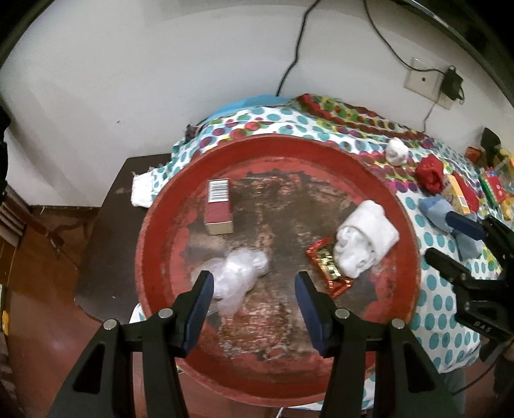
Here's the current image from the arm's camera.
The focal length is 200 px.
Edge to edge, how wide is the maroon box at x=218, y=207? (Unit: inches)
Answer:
That'd be about 1.2 inches.
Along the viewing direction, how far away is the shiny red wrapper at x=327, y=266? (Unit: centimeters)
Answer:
Looks like 19.3 centimeters.
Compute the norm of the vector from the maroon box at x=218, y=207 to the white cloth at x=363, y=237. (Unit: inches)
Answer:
About 6.4 inches apart.
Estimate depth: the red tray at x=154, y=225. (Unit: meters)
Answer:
Close to 0.211 meters.
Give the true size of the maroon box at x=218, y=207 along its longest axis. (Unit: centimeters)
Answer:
Approximately 6.9 centimeters.
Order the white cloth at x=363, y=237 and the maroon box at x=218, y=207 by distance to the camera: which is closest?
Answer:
the white cloth
